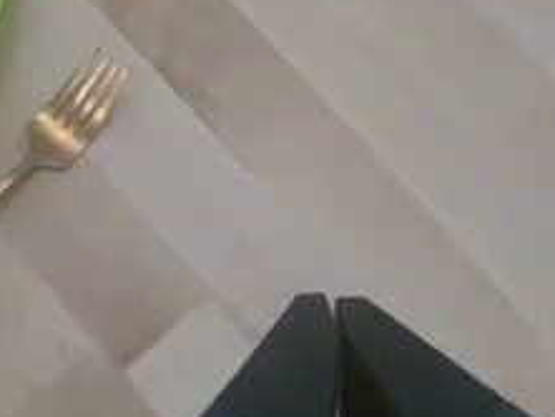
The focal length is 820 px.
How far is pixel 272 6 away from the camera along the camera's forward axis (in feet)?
1.211

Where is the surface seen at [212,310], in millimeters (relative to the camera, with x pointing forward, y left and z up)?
(334, 27, -41)

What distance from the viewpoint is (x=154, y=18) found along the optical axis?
0.357 meters

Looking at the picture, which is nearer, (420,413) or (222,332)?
(420,413)

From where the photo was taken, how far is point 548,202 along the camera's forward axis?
37.2 cm

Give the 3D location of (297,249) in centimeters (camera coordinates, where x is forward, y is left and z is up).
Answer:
(34.6, -0.8, -1.7)

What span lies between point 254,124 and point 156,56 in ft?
0.169

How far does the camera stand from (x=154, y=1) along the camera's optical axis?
35.9 cm

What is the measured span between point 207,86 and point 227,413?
0.294 meters

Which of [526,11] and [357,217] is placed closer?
[357,217]

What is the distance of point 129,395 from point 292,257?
8.7 cm

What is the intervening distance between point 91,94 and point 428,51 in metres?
0.154

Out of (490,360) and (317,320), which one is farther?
(490,360)

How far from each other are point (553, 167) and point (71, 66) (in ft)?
0.724

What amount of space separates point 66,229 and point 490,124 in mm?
195

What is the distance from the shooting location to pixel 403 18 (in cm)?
38.0

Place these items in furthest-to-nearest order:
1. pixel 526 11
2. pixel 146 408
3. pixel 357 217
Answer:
pixel 526 11 > pixel 357 217 > pixel 146 408

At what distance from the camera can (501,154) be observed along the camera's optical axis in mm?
374

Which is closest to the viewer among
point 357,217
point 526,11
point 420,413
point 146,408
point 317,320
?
point 420,413

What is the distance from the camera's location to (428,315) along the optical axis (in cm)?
35.0

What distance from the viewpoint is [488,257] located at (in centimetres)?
36.1

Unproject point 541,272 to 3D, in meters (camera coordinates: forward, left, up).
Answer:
(0.364, -0.117, -0.028)

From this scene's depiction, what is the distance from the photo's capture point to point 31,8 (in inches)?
13.71
